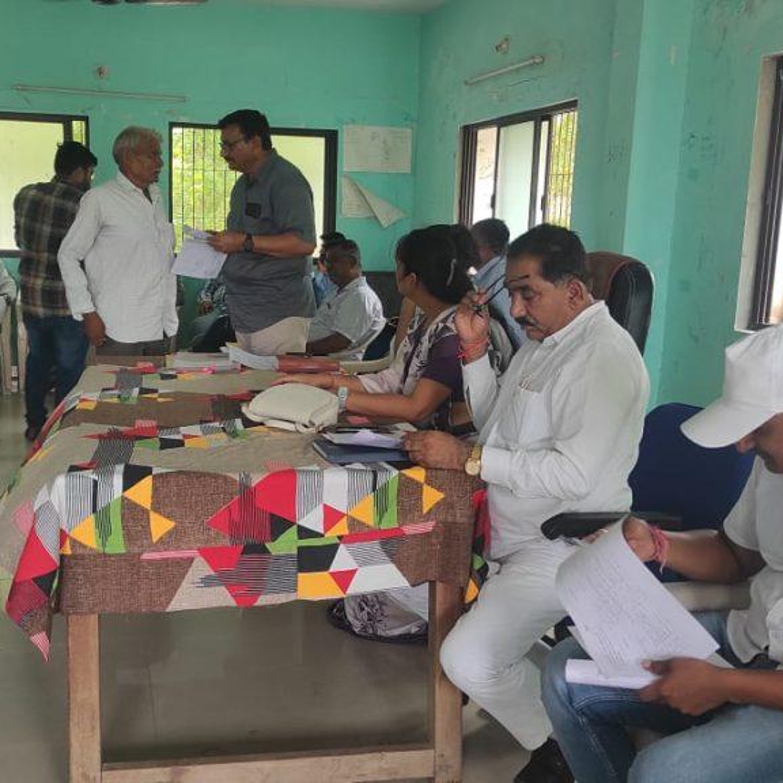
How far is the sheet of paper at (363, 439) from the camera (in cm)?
193.5
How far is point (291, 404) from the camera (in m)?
2.135
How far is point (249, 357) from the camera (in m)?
2.986
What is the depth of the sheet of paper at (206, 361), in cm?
299.4
